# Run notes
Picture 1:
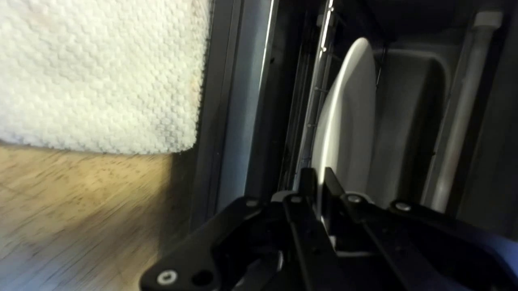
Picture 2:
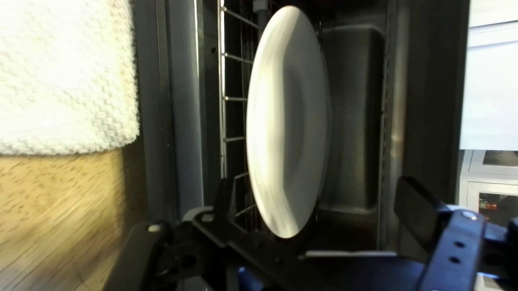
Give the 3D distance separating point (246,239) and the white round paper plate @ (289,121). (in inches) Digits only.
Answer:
6.3
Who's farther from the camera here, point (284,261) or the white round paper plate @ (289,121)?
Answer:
white round paper plate @ (289,121)
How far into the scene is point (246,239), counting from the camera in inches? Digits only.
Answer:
3.7
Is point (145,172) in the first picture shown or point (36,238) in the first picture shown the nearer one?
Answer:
point (36,238) in the first picture shown
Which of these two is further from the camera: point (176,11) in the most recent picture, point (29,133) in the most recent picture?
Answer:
point (176,11) in the most recent picture
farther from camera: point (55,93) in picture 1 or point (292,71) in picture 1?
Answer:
point (292,71) in picture 1
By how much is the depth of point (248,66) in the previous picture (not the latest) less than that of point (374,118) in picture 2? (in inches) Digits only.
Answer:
6.9
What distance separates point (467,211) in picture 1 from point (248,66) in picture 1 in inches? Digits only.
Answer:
6.5
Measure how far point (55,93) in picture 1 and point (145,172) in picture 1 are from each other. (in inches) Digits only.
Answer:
3.1
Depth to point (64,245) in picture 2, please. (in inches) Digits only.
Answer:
7.0
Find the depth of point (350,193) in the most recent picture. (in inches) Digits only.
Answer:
15.6
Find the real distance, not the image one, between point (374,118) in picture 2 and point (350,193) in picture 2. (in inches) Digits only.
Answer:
4.1
